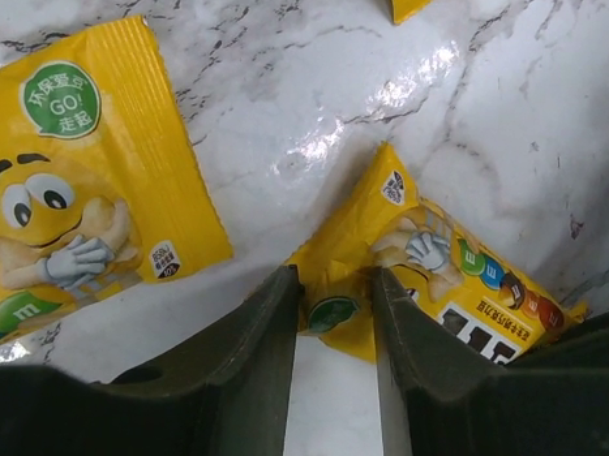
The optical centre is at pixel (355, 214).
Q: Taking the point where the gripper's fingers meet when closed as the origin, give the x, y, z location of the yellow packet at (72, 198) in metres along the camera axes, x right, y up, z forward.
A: (-0.057, 0.022, -0.037)
